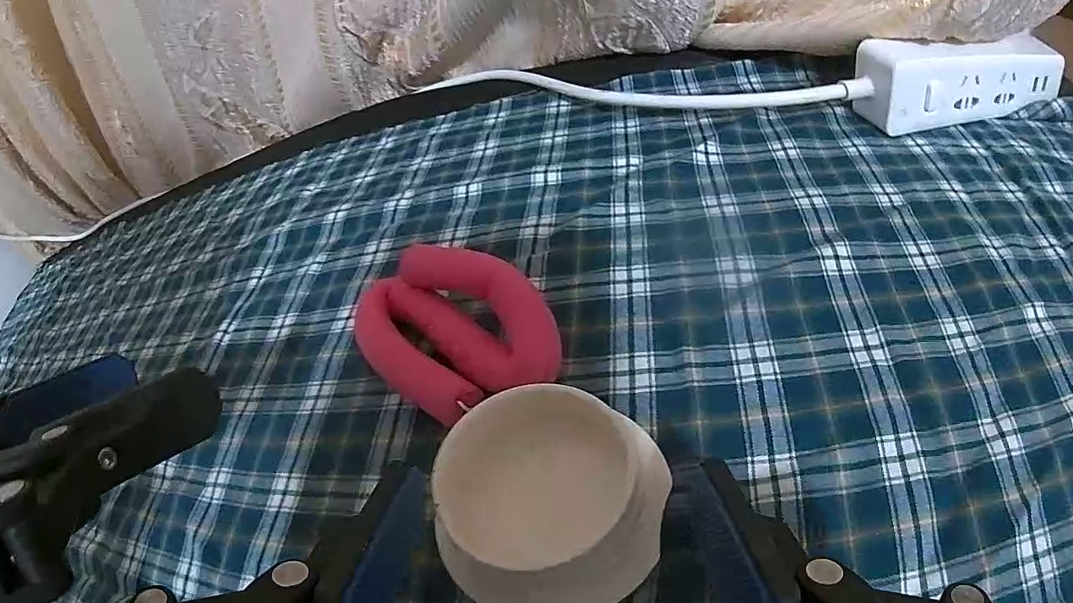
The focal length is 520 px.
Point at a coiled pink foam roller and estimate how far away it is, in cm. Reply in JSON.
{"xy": [465, 331], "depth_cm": 16.2}
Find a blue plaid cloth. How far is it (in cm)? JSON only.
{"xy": [896, 348], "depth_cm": 14.0}
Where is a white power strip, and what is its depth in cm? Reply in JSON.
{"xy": [964, 90], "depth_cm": 19.5}
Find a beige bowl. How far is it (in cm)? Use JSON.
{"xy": [550, 504], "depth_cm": 11.4}
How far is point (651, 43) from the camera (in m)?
0.276
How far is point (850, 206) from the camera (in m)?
0.186
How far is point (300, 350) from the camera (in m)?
0.200
